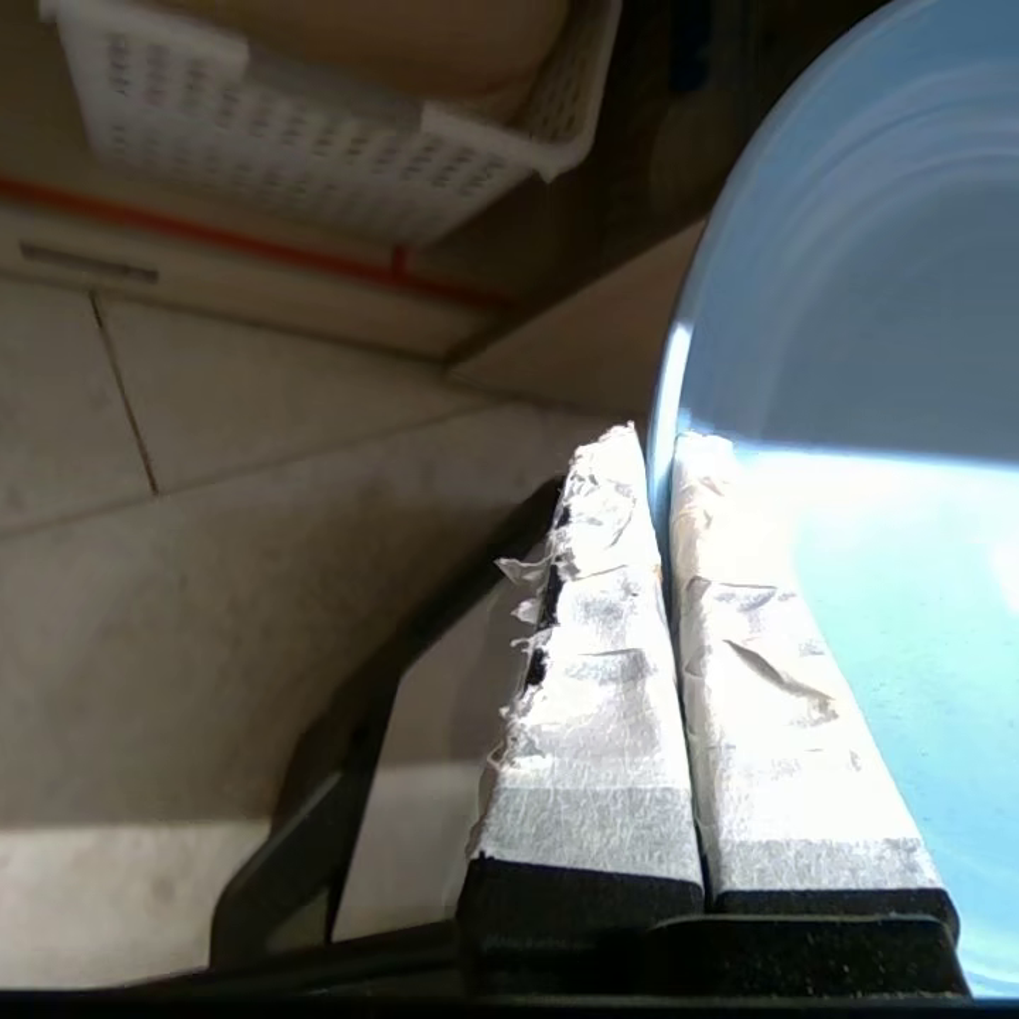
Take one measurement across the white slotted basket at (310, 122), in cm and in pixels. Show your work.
Actual span ~ 27.6 cm
Edges: (85, 122), (595, 122)
Span in pixels = 595 - 85 = 510 px
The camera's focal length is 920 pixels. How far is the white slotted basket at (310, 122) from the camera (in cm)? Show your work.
Depth = focal length * actual span / span in pixels = 920 * 27.6 / 510 = 49.8 cm
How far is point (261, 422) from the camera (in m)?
0.645
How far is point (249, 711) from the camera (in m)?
0.636
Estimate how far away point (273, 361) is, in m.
0.650
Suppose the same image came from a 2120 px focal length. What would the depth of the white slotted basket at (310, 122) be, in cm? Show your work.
Depth = focal length * actual span / span in pixels = 2120 * 27.6 / 510 = 114.7 cm
